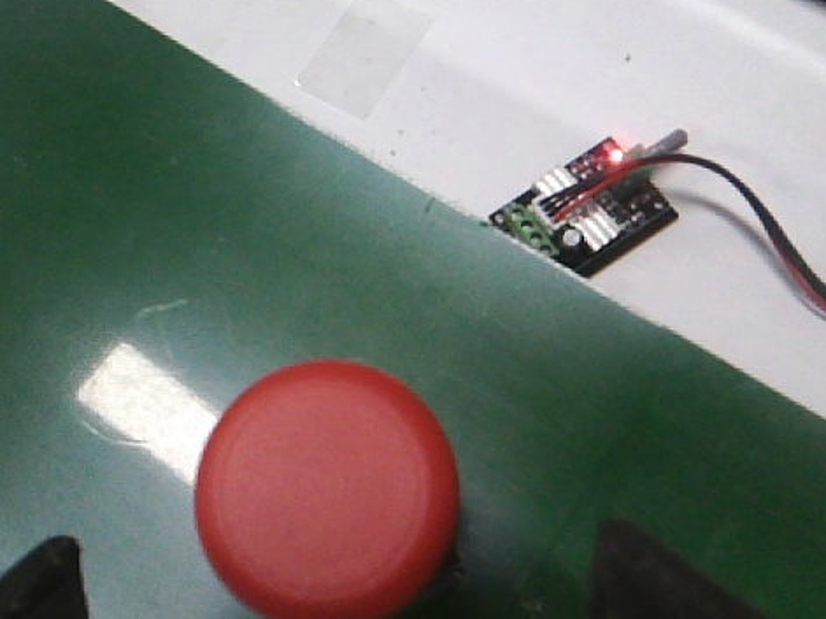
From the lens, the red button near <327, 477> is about 12 cm away.
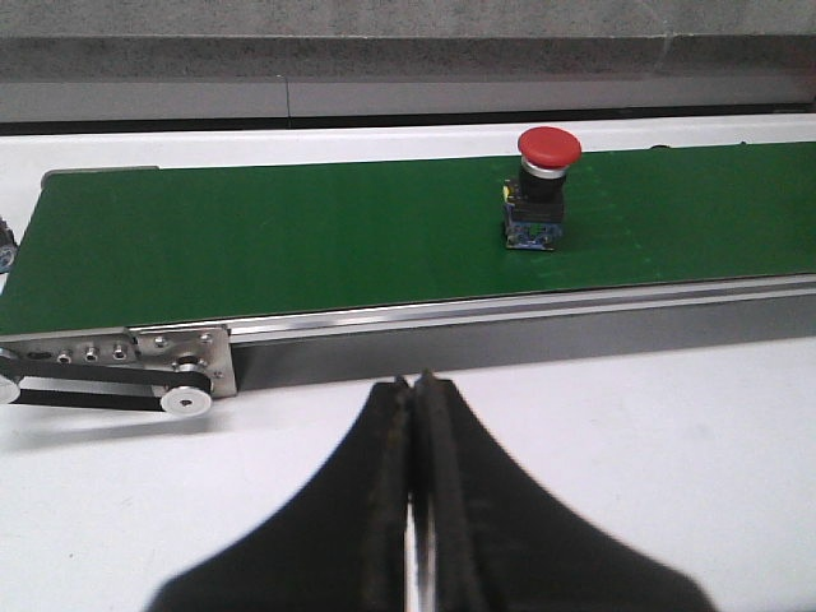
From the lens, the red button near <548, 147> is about 38 cm away.
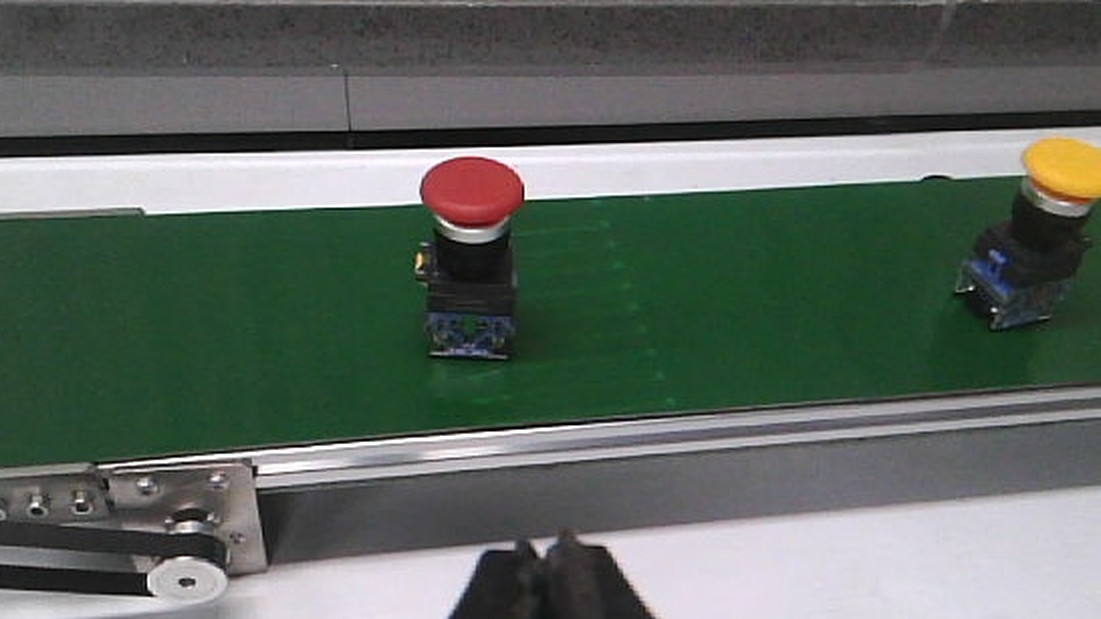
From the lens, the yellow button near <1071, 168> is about 39 cm away.
